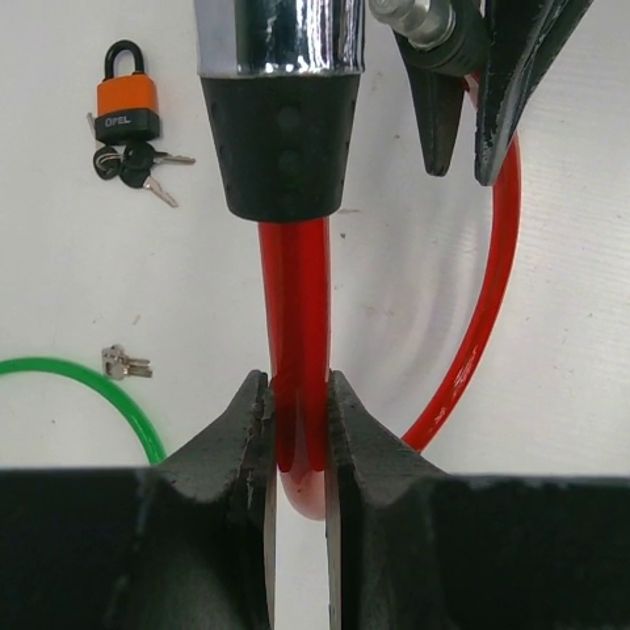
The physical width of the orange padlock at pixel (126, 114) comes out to 43 millimeters.
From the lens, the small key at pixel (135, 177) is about 381 millimeters away.
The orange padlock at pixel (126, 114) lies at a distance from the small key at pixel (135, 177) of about 44 millimeters.
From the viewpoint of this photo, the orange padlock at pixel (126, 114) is 360 millimeters away.
